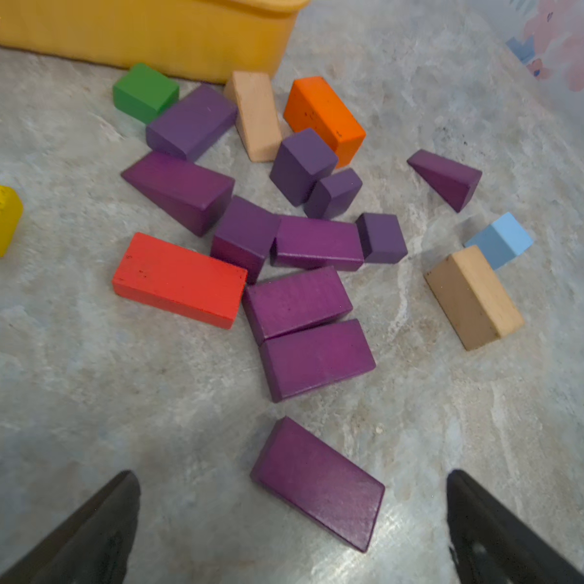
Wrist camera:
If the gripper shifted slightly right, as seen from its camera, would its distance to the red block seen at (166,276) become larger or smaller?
larger
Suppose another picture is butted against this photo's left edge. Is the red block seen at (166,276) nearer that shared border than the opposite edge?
yes
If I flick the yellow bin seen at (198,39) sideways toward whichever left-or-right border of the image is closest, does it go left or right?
left
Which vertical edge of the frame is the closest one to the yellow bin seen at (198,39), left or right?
left
